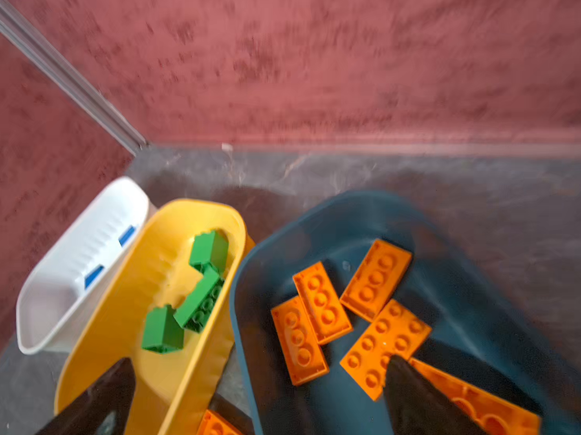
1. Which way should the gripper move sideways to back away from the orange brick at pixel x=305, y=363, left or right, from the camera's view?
left
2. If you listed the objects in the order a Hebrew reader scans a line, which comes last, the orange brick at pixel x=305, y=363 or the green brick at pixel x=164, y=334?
the green brick
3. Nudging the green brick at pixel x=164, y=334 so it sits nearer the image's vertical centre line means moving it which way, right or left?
right
